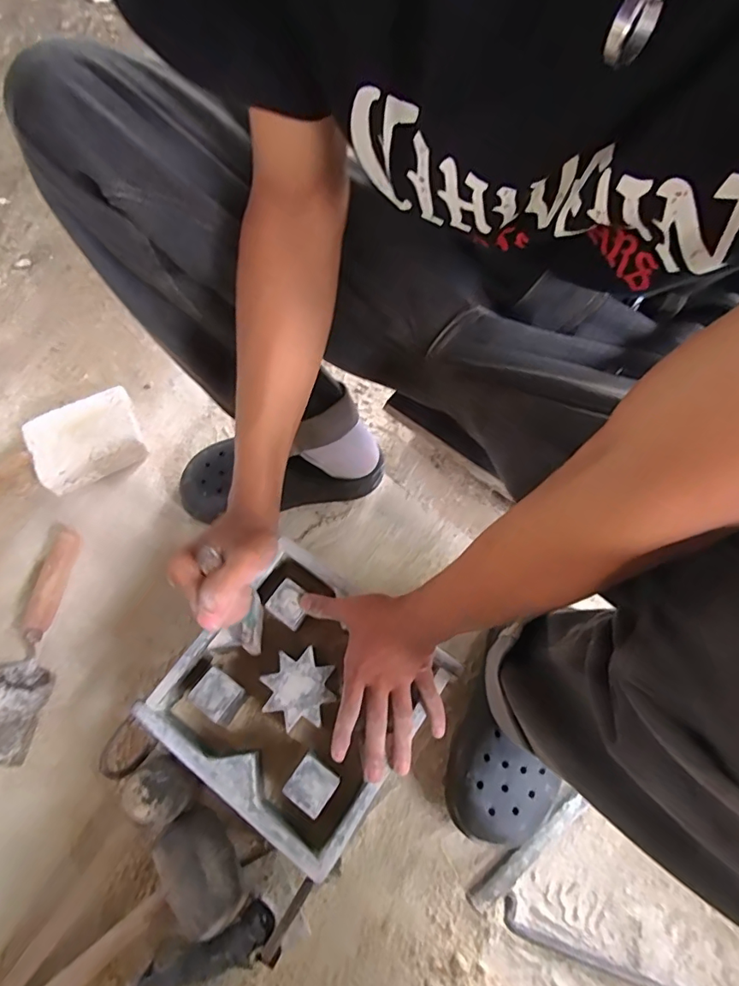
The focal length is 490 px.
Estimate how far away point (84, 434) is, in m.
0.67
